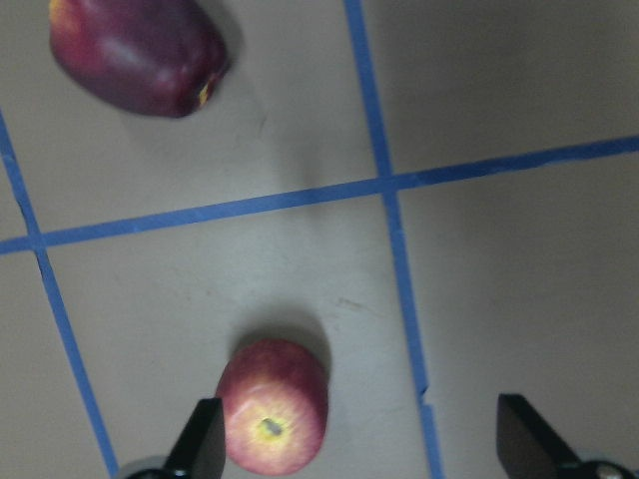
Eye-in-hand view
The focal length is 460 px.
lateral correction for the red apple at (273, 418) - left
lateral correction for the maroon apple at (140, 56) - left
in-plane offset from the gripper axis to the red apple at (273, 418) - left: 1.6 in, down: 2.3 in
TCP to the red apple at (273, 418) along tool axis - 4.0 in
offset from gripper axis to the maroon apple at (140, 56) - left: 4.0 in, up: 5.5 in
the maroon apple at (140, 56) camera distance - 8.9 in
